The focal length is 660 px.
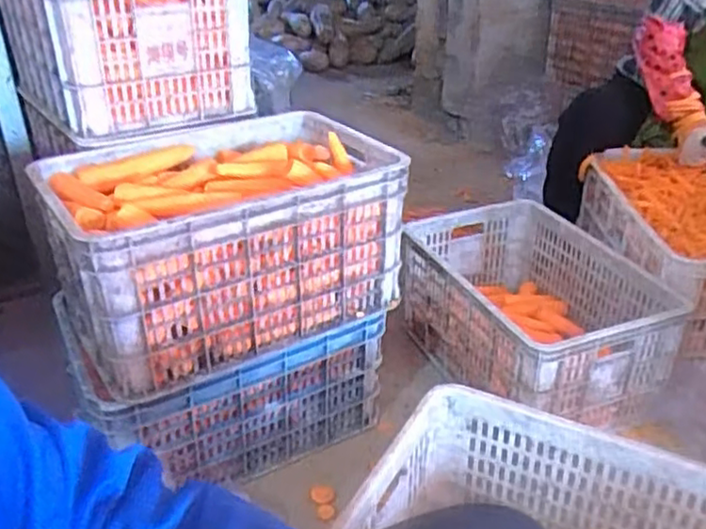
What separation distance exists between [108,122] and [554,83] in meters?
1.80

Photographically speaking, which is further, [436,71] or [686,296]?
[436,71]

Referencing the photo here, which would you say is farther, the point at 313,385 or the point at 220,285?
the point at 313,385

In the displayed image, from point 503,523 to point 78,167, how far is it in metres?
0.91

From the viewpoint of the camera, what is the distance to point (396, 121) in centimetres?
284.6

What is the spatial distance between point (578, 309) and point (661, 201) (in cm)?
31.5

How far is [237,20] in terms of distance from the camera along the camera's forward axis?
1.35m

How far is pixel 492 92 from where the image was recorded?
7.795 feet

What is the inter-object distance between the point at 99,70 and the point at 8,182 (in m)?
0.65

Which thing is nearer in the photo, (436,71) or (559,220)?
(559,220)

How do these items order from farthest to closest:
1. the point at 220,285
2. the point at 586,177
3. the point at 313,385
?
1. the point at 586,177
2. the point at 313,385
3. the point at 220,285

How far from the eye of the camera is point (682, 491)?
33.93 inches

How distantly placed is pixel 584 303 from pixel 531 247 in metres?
0.20

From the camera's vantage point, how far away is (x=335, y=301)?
1.11m

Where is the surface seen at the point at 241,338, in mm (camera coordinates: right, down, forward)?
(-174, 115, 1035)

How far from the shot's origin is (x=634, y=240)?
56.93 inches

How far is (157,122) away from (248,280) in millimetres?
428

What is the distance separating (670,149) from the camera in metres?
1.73

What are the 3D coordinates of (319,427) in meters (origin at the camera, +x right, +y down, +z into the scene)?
(-0.062, 0.305, 1.241)

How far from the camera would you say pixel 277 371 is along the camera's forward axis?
1105 millimetres

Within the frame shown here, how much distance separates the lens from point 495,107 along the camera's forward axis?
7.986ft

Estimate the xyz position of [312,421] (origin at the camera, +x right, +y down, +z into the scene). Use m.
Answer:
(-0.076, 0.289, 1.224)

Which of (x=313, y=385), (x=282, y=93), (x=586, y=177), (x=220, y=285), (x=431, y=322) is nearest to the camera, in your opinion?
(x=220, y=285)
